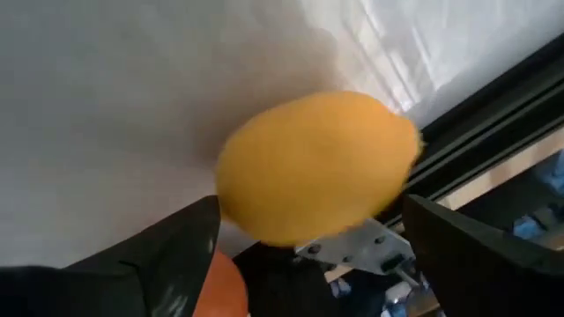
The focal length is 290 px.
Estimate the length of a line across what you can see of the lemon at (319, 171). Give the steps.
True size ≈ 5.4 cm
Endpoints: (297, 100), (339, 232)
Apparent size = sqrt((339 - 297)^2 + (232 - 100)^2) = 139 px
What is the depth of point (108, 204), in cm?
14.2
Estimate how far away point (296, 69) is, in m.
0.122
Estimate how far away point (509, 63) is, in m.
0.162
